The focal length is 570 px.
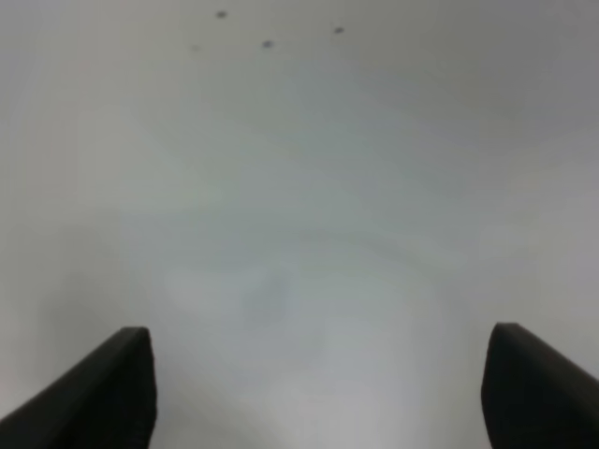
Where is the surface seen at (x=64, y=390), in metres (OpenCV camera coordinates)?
(-0.039, 0.027, 0.094)

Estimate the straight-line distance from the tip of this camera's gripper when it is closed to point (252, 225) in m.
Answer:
0.13

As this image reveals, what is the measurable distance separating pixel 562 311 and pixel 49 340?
0.751 ft

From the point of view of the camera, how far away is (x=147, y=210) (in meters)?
0.24

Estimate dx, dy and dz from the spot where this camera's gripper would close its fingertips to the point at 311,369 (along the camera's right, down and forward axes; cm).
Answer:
(0.0, 3.4, 13.5)

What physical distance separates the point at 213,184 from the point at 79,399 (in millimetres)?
156

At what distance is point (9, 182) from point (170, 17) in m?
0.10

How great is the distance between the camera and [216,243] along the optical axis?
0.807 feet

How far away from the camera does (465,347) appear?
259mm

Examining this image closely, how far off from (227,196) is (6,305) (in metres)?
0.11

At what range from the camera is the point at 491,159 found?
9.47 inches

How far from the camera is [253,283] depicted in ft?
0.82

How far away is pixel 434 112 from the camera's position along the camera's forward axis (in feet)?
0.77

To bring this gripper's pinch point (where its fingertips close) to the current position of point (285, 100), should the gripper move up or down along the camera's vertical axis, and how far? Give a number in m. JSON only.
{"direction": "up", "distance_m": 0.083}

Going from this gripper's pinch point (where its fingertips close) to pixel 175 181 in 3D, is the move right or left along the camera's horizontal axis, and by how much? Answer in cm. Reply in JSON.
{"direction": "left", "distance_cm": 5.8}

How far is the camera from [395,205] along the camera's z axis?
0.24 m

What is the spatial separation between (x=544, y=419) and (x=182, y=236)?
0.18 metres

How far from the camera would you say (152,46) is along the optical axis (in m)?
0.23

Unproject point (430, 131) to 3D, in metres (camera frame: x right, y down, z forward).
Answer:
(0.053, -0.040, 0.238)

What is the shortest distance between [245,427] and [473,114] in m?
0.17

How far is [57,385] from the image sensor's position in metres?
0.10

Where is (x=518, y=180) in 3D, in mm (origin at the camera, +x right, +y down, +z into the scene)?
(91, -20, 243)
